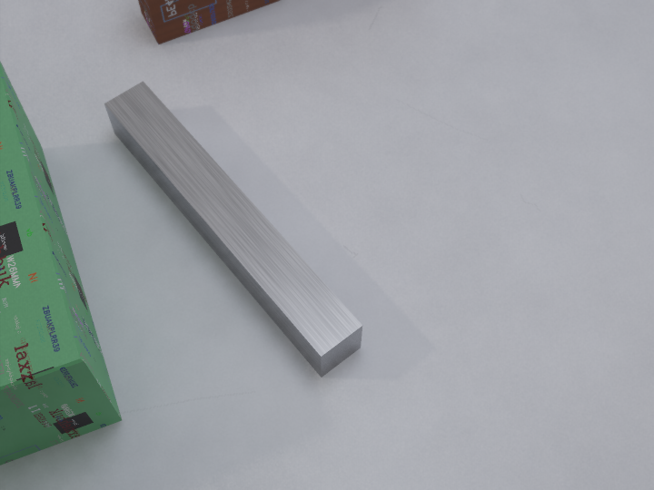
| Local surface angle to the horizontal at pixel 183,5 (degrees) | 90 |
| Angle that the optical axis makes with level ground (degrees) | 61 |
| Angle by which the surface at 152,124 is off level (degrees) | 0 |
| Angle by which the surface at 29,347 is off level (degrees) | 0 |
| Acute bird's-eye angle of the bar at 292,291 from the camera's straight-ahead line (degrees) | 39 |
